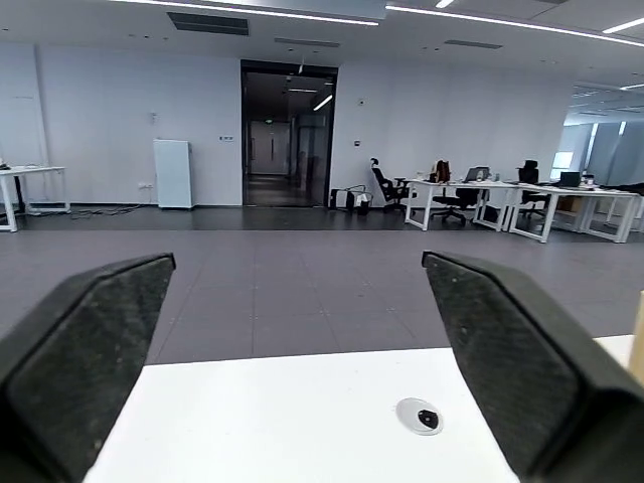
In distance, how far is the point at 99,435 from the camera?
66 millimetres

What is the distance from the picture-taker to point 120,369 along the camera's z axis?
0.074 m

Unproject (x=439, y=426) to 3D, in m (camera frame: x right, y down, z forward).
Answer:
(0.159, 0.228, 0.403)

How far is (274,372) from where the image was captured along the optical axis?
47.8cm

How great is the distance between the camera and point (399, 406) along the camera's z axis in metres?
0.430

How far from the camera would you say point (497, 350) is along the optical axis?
0.065 m

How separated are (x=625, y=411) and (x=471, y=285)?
0.035m

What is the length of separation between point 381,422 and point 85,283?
1.382 ft

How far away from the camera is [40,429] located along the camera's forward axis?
0.051 meters

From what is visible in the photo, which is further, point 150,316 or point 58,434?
point 150,316

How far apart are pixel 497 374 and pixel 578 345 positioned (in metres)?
0.018

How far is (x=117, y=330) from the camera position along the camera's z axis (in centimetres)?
7.3

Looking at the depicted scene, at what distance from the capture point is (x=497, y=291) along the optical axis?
2.59 inches

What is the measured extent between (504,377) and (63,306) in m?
0.090

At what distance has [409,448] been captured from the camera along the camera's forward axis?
367 millimetres

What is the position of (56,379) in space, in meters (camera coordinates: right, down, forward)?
(-0.048, 0.023, 0.055)

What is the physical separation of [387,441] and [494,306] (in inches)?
15.03

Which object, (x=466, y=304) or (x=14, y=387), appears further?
(x=466, y=304)

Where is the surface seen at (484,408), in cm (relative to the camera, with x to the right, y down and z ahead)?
(3.8, 3.6, 7.0)

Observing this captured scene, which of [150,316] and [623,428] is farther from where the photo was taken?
[150,316]
